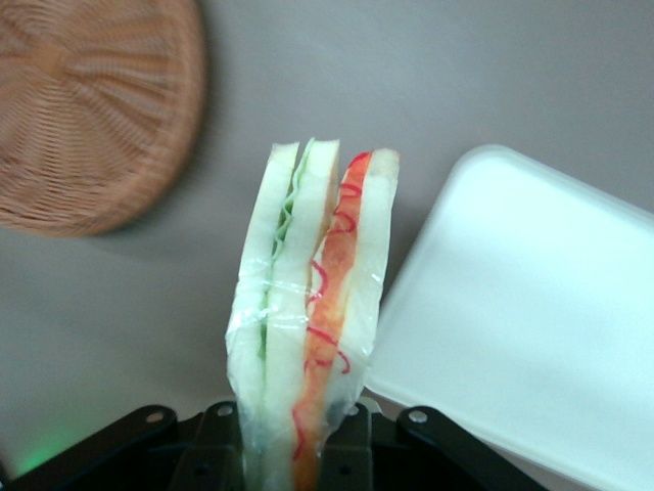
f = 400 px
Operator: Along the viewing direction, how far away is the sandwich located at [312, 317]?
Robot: Looks like 0.123 m.
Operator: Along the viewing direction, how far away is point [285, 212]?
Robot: Looks like 0.143 m.
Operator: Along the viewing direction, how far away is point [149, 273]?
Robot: Looks like 0.408 m.
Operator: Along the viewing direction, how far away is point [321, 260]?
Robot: Looks like 0.132 m.
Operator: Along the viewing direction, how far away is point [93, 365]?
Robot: Looks like 0.452 m.
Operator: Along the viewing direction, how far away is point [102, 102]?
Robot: Looks like 0.347 m.
